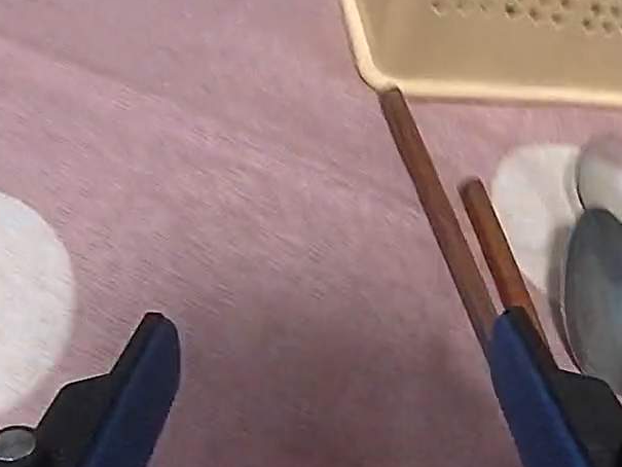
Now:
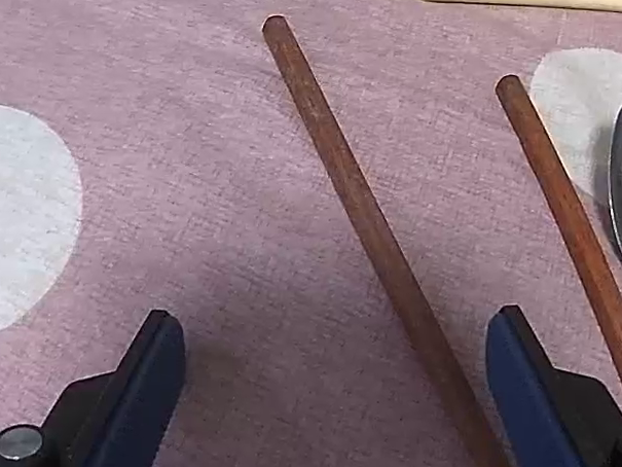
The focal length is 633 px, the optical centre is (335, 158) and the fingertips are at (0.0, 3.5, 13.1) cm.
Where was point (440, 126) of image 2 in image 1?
[406, 226]
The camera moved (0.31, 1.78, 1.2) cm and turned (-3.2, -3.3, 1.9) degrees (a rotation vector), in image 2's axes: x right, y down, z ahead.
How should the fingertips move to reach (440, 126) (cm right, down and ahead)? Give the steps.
Same point in image 1: (406, 226)
Lens distortion: small
With the camera's turn undone = (406, 226) rotated by (3.2, 3.3, -1.9) degrees = (444, 188)
Disparity in y = 188 - 126 = 62 px
Pixels from centre = 188 - 158 = 30 px
Depth = (focal length * move down - pixels from centre * move ahead) / disparity = (633 * 1.78 - 30 * 1.2) / 62 = (1126.74 - 36) / 62 = 1090.74 / 62 = 17.6 cm
Right of the camera = (x - centre x) * depth / focal length = (440 - 335) * 17.6 / 633 = 2.9 cm
Down from the camera = (y - centre y) * depth / focal length = (126 - 158) * 17.6 / 633 = -0.9 cm
Offset = (right, down, depth) - fingertips = (2.9, -0.9, 17.6) - (0.0, 3.5, 13.1) = (2.9, -4.4, 4.5) cm
Between the fingers? no
